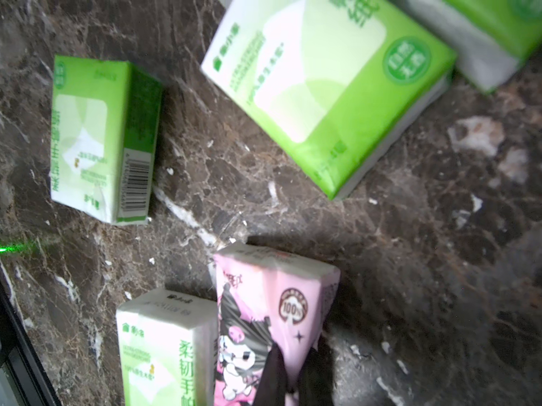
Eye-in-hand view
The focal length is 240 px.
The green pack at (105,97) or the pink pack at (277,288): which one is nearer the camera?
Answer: pink pack
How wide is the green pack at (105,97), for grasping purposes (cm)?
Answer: 5.3
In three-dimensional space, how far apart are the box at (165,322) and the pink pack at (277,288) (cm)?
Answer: 6.2
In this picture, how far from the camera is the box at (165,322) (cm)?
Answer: 11.2
